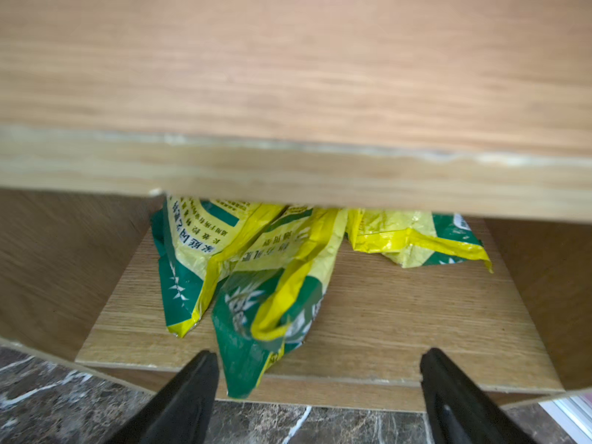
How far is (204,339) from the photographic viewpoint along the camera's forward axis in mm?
169

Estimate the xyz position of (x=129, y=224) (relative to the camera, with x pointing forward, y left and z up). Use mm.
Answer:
(202, 127, -2)

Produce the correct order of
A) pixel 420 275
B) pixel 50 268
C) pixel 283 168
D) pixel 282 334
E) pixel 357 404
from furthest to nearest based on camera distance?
1. pixel 357 404
2. pixel 420 275
3. pixel 50 268
4. pixel 282 334
5. pixel 283 168

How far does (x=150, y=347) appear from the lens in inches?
6.60

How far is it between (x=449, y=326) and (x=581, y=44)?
15.6cm

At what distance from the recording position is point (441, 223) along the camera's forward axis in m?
0.16

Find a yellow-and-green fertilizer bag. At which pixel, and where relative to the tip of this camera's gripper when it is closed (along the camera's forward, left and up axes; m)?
[270, 288], offset (0.002, 0.018, 0.027)

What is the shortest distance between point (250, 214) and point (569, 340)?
201mm

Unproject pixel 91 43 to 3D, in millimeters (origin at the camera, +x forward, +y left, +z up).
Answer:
(58, 44, 36)

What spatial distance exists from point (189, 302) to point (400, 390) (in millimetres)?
249

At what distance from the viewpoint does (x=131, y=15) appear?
70 mm

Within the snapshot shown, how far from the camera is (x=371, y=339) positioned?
16.2 centimetres

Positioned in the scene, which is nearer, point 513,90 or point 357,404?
point 513,90

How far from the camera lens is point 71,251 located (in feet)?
0.53

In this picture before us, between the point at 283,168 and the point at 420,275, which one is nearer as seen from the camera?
the point at 283,168

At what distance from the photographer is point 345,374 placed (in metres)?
0.15

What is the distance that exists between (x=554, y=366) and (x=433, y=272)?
0.280 ft

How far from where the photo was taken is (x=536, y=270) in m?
0.16
